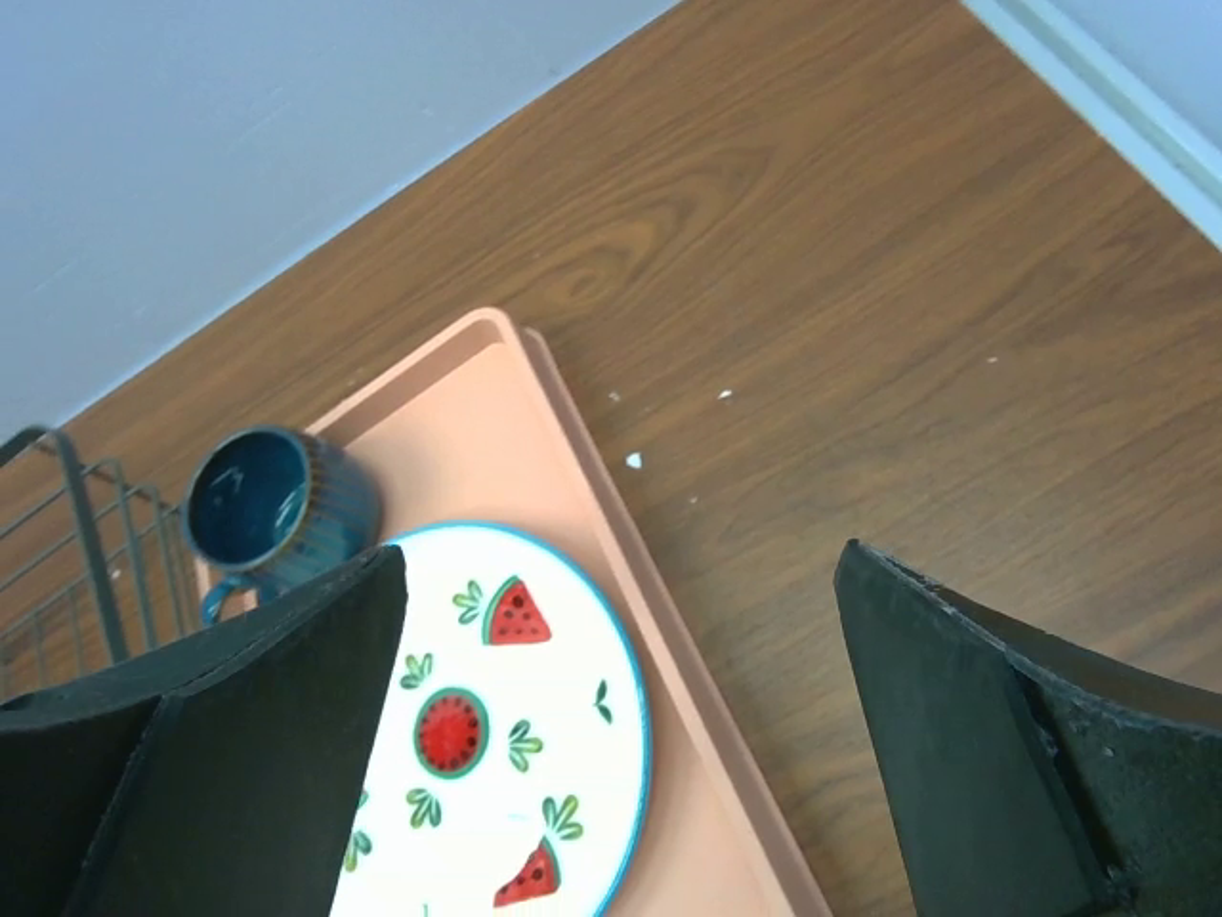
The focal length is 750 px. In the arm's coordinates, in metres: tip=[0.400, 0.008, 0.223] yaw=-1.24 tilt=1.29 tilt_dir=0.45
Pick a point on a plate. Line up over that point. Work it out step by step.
Plate: at (478, 747)
Where the gripper would land: (804, 679)
Offset right in the picture ≈ -0.143 m
Offset up in the picture ≈ -0.027 m
Picture right, in the arm's axes = (cos(yaw), sin(yaw)) = (cos(-1.24), sin(-1.24)) = (0.325, -0.946)
Picture up, in the arm's axes = (-sin(yaw), cos(yaw)) = (0.946, 0.325)
Move = offset right × picture right + offset up × picture up = -0.143 × (0.325, -0.946) + (-0.027) × (0.946, 0.325) = (-0.072, 0.127) m
New position = tip + move = (0.400, 0.008) + (-0.072, 0.127) = (0.328, 0.135) m
Length of the move = √((-0.072)² + 0.127²) = 0.146 m
Already lined up (within 0.02 m)? 0.146 ≥ 0.02, so no
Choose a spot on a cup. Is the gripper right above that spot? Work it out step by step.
Cup: at (268, 507)
Where the gripper would land: (804, 679)
Offset right in the picture ≈ -0.263 m
Offset up in the picture ≈ 0.093 m
Picture right, in the arm's axes = (cos(yaw), sin(yaw)) = (cos(-1.24), sin(-1.24)) = (0.325, -0.946)
Picture up, in the arm's axes = (-sin(yaw), cos(yaw)) = (0.946, 0.325)
Move = offset right × picture right + offset up × picture up = -0.263 × (0.325, -0.946) + 0.093 × (0.946, 0.325) = (0.003, 0.279) m
New position = tip + move = (0.400, 0.008) + (0.003, 0.279) = (0.403, 0.287) m
Length of the move = √(0.003² + 0.279²) = 0.279 m
Lined up (within 0.02 m)? 0.279 ≥ 0.02, so no
